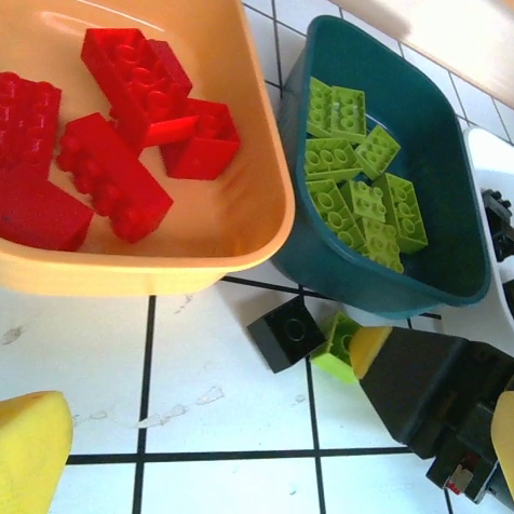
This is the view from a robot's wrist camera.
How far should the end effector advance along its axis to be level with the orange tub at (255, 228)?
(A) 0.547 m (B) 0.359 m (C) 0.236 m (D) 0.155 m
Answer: (D) 0.155 m
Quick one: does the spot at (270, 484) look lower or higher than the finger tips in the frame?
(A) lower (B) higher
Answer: (A) lower
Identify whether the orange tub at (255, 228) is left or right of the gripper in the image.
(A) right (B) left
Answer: (B) left
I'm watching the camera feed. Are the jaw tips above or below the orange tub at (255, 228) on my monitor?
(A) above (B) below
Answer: (B) below
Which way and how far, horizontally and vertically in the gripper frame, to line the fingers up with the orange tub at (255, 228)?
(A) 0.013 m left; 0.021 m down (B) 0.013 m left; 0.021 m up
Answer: (A) 0.013 m left; 0.021 m down
